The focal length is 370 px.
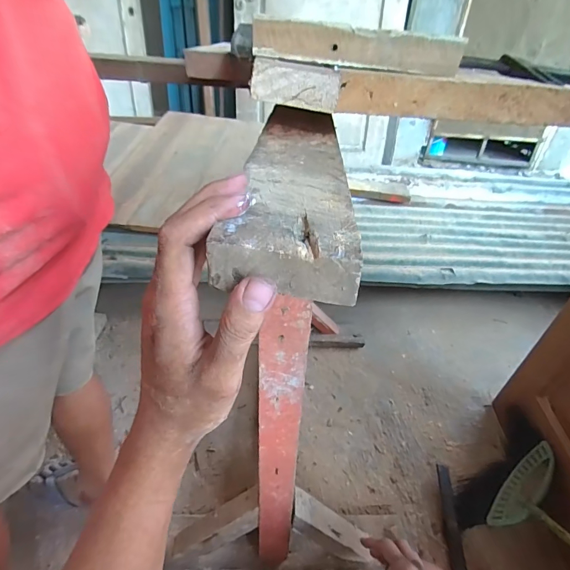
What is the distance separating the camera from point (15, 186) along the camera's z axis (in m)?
0.314

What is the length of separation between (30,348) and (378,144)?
255.3 centimetres

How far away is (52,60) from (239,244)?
0.275 metres

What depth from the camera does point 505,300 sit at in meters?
1.569

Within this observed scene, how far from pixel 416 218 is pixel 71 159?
5.310 feet

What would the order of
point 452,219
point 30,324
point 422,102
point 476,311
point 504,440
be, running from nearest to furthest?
point 422,102 → point 30,324 → point 504,440 → point 476,311 → point 452,219

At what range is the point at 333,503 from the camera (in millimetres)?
885

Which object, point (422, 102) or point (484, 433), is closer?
point (422, 102)

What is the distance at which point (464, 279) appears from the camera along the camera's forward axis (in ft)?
4.569

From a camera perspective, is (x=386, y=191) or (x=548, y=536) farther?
(x=386, y=191)

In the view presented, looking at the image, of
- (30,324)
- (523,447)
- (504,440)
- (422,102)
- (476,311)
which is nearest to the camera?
(422,102)

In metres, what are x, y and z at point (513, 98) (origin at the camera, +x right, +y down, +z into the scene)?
(0.204, -0.167, 0.330)

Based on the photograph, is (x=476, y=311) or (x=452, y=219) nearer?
(x=476, y=311)

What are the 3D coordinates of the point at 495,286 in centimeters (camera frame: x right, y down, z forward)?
(78.0, 0.5, 136.9)

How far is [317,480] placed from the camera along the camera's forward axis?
3.066ft

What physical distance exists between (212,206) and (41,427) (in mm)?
505

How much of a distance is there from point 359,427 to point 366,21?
7.609 ft

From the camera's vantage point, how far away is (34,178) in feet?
1.057

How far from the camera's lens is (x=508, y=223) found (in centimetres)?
178.7

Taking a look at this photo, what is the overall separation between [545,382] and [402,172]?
136.7cm

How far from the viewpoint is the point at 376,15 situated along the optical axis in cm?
222.1

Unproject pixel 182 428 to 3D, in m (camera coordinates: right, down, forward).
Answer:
(-0.062, 0.087, 0.223)

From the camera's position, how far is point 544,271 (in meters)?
1.449
